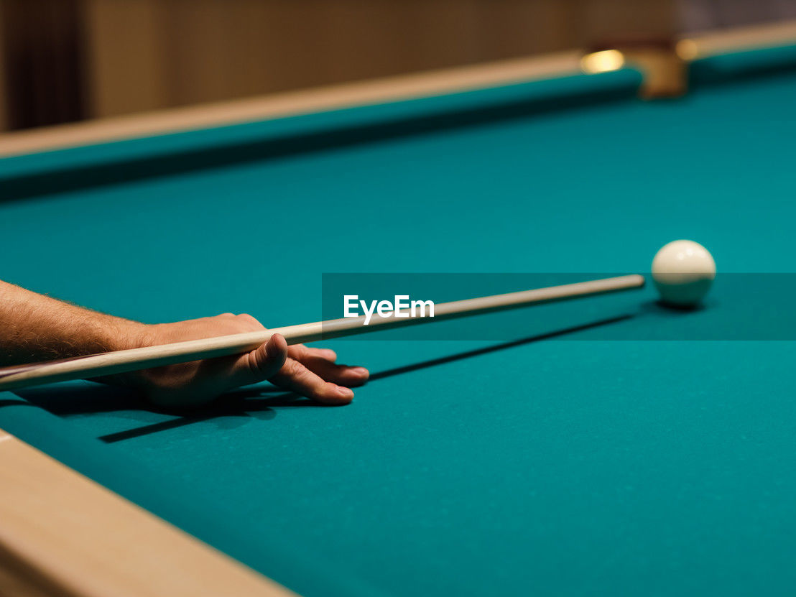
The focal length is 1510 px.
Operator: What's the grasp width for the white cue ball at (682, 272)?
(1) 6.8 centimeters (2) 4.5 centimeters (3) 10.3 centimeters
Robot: 1
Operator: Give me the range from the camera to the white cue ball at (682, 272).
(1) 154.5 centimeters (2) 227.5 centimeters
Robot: 1
